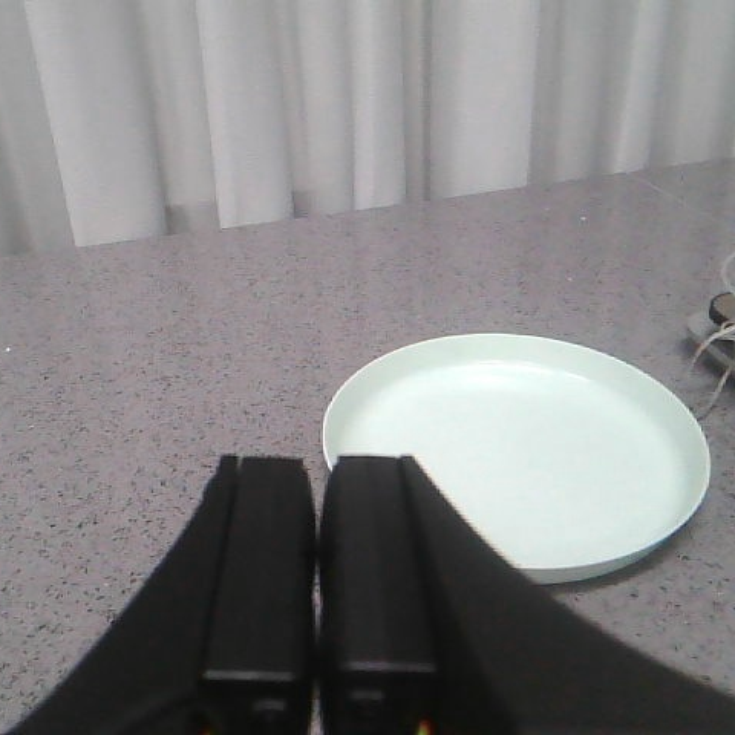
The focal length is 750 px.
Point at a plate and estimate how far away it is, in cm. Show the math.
Position in the image: (562, 452)
Opposite edges: (379, 358), (678, 527)
Span in pixels = sqrt((678 - 379)^2 + (527 - 358)^2) = 343 px
Physical span ≈ 17.9 cm
Distance = focal length * physical span / span in pixels = 750 * 17.9 / 343 = 39.1 cm
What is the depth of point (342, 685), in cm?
7.5
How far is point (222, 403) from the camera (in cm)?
44.8
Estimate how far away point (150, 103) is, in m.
0.665
